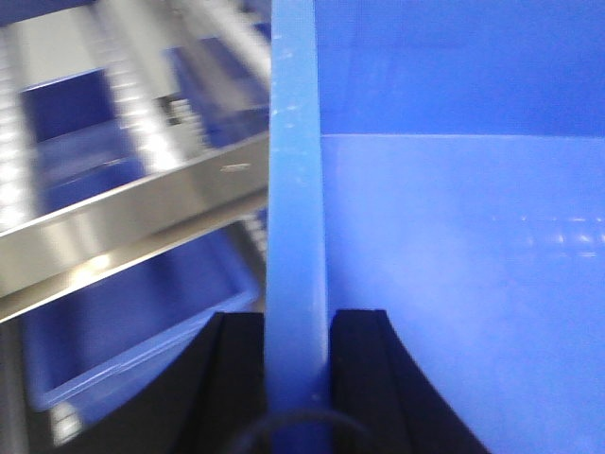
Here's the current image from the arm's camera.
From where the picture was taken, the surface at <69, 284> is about 44.0 cm away.
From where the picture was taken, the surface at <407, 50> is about 26.5 cm away.
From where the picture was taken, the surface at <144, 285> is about 92.1 cm away.
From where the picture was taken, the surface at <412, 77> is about 28.0 cm away.
